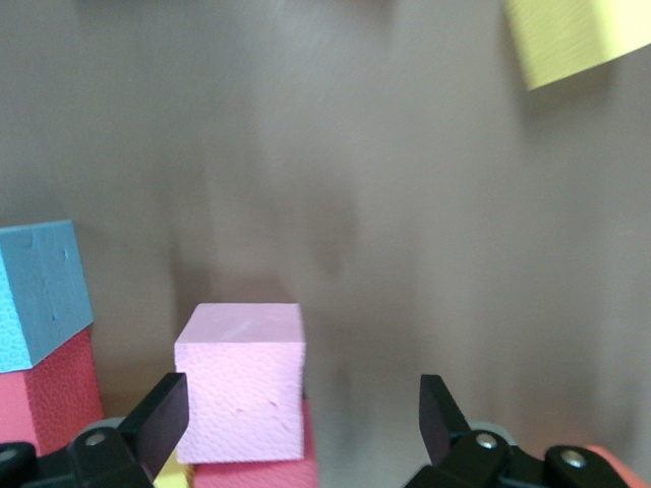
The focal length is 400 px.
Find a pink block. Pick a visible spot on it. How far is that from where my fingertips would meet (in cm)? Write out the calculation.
Where the fingertips would meet: at (303, 397), depth ≈ 16.4 cm
Pink block: at (238, 351), depth ≈ 17.4 cm
Forward = object depth - fingertip depth = 17.4 - 16.4 = 1.0 cm
Right of the fingertips ≈ -2.9 cm
Down from the fingertips ≈ -1.7 cm
Total distance = √(forward² + right² + down²) = √(1.0² + (-2.9)² + (-1.7)²) = 3.5 cm
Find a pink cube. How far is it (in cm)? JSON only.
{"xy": [286, 473], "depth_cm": 18.9}
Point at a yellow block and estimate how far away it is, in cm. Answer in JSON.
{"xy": [564, 38], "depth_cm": 20.7}
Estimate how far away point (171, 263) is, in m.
0.225
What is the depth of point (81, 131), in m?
0.209
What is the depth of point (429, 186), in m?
0.238
